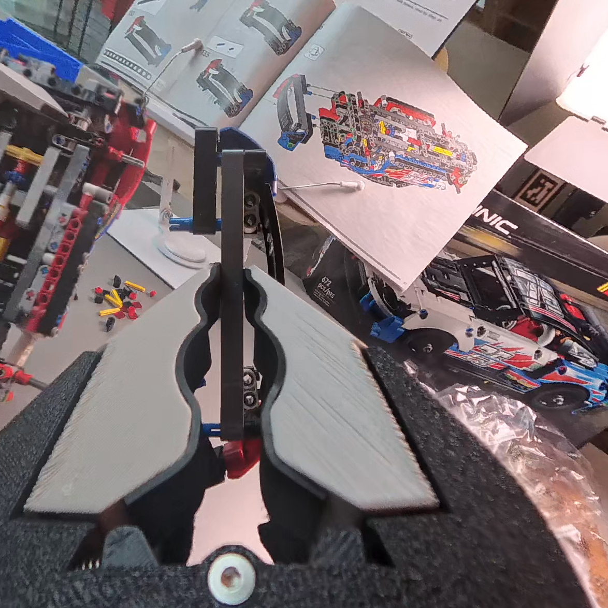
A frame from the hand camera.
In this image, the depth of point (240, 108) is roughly 44.8 cm.
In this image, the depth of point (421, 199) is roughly 45.9 cm.
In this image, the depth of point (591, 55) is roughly 46.8 cm.
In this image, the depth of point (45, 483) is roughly 6.0 cm.
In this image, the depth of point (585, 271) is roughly 50.7 cm.
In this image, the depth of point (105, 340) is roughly 35.8 cm.
